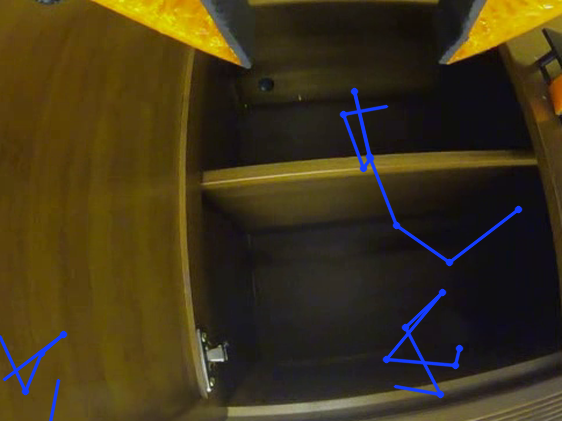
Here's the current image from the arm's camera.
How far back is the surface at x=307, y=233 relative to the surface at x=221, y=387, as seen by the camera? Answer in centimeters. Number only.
34.7
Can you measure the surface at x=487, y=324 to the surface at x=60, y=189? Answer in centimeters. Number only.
63.0
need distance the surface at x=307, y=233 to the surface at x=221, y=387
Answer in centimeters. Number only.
37.9
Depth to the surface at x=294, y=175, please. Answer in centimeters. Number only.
29.8
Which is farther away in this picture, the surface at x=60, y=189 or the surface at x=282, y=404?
surface at x=282, y=404
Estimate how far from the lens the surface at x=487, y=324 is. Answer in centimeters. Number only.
53.4
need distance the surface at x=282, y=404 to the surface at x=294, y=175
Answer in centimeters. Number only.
20.8
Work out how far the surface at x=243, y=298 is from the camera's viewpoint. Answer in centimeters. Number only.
49.4
